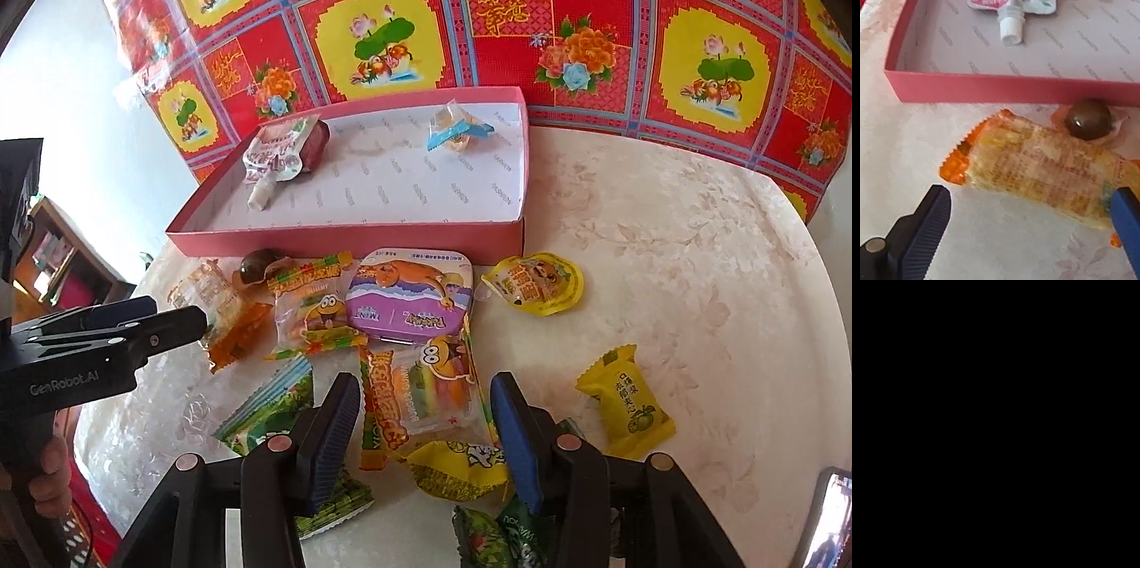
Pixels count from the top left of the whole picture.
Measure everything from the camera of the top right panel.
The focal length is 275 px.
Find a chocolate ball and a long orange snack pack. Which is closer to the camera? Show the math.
Chocolate ball: pixel (1088, 119), depth ≈ 15.0 cm
Long orange snack pack: pixel (1054, 170), depth ≈ 12.6 cm
Depths: 12.6 < 15.0
Closer: long orange snack pack
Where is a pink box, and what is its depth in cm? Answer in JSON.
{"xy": [1068, 90], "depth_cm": 15.1}
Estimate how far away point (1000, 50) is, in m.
0.186
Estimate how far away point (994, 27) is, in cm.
19.6
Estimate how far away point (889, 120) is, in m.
0.153
